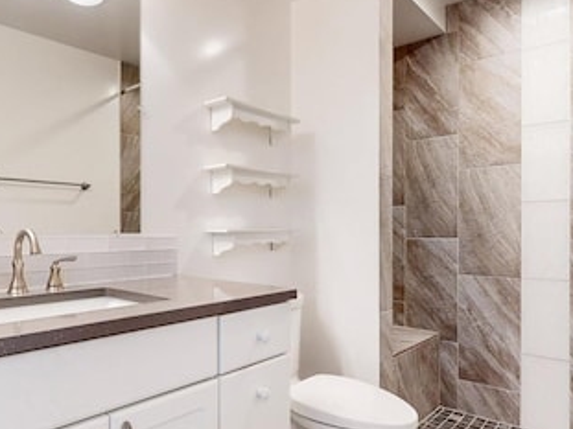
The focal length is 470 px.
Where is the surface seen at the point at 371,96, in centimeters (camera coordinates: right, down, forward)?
(36, -52, 222)

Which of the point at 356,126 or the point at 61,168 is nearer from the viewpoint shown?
the point at 61,168

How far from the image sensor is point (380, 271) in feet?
7.14

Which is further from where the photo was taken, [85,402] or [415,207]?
[415,207]

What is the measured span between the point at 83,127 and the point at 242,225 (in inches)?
32.9

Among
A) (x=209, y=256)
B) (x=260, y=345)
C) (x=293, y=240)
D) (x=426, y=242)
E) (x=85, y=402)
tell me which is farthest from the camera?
(x=426, y=242)

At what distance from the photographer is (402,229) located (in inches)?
119

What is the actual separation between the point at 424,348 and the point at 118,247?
1.78 metres

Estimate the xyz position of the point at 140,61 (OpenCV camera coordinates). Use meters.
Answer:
(-0.55, -0.56, 1.71)

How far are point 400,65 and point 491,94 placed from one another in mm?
578

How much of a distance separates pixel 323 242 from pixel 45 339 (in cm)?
164

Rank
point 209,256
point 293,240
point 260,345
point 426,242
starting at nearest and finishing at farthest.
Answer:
point 260,345, point 209,256, point 293,240, point 426,242

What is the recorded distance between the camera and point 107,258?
1.56 meters

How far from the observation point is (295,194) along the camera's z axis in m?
2.42

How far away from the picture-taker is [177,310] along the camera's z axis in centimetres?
107

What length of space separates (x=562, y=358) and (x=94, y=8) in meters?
2.65

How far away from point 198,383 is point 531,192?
7.10ft

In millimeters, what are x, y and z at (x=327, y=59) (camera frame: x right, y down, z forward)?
(177, -746, 2370)

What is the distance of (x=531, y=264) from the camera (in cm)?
263

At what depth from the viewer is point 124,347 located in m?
0.96

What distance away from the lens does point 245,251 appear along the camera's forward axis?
2.15 metres

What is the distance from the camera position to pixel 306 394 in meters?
1.78

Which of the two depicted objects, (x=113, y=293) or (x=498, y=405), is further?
(x=498, y=405)
